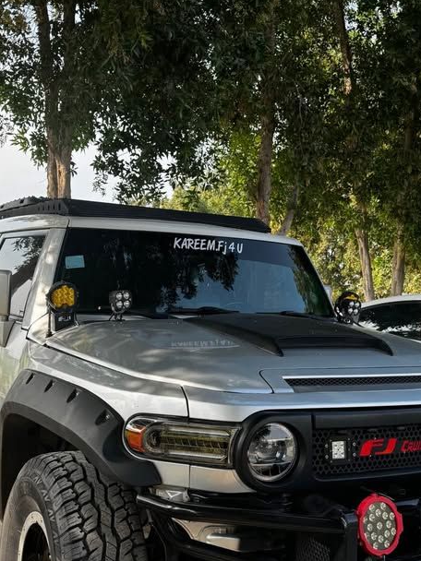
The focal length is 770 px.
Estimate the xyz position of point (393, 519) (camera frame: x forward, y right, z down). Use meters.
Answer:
(2.59, 0.62, 0.80)

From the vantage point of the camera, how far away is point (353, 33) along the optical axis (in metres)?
14.8

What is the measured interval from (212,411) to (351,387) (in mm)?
569

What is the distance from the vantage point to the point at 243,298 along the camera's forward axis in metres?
4.09

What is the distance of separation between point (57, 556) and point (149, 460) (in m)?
0.49

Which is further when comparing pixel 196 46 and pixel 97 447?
pixel 196 46

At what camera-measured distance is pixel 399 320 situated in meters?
7.65

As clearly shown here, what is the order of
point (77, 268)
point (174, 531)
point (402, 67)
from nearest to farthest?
point (174, 531) < point (77, 268) < point (402, 67)

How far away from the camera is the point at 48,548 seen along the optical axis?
9.73 ft

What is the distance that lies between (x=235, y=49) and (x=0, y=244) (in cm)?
532

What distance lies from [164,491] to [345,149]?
40.3 feet

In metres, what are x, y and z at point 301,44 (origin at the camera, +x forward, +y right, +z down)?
(13.73, 1.61, -4.17)

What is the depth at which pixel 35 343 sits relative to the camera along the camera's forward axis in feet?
11.8

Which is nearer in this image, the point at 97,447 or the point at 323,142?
the point at 97,447

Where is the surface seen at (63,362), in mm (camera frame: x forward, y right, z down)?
(3244, -618, 343)

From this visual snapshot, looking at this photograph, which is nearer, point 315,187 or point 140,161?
point 140,161

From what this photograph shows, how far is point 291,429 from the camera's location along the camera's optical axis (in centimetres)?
264

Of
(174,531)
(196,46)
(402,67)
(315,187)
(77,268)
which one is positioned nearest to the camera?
(174,531)

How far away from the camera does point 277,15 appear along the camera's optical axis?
40.0 feet

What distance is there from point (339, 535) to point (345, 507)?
11 centimetres

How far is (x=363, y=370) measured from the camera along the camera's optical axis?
2989 mm

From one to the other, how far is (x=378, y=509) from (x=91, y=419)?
1.05 m

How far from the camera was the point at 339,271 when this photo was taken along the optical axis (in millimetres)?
32994
